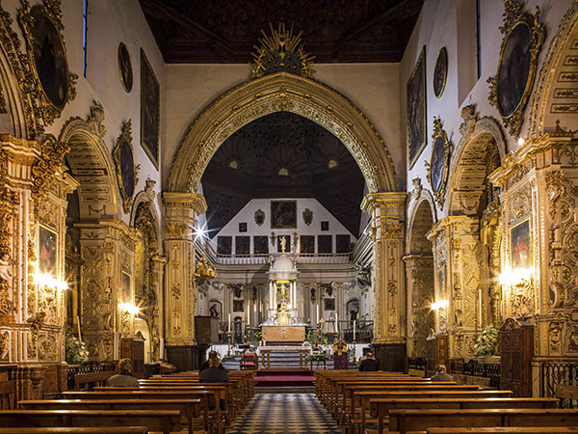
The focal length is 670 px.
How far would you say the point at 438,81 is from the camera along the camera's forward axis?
18.2 m

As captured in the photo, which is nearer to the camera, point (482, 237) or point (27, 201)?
point (27, 201)

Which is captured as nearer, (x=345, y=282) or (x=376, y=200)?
(x=376, y=200)

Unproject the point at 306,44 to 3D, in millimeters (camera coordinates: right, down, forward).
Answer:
(637, -6150, 24109)

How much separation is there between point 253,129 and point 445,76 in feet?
63.4

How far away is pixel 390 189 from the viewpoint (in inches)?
922

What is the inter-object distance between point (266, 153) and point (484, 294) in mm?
23853

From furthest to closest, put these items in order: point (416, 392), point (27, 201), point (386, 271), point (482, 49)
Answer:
point (386, 271)
point (482, 49)
point (27, 201)
point (416, 392)

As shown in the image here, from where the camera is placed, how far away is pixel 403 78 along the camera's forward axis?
2367 cm

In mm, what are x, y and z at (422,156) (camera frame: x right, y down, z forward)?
(4036, -1821, 20391)

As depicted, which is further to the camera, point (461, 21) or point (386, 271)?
point (386, 271)

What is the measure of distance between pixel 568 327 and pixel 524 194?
95.7 inches

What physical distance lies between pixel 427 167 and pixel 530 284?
27.7 ft

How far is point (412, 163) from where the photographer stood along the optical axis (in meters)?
21.9

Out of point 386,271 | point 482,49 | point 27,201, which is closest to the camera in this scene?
point 27,201

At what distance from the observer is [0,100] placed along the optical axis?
1050cm

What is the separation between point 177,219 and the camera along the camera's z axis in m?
23.3

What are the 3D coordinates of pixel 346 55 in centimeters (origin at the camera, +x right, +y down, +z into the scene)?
(205, -578, 2414)

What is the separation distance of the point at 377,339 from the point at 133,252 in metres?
9.02

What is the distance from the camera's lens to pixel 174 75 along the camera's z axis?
24.3 metres

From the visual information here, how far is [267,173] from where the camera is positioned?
4100 centimetres

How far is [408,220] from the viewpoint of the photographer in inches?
889

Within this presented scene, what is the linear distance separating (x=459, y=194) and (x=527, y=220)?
16.9ft
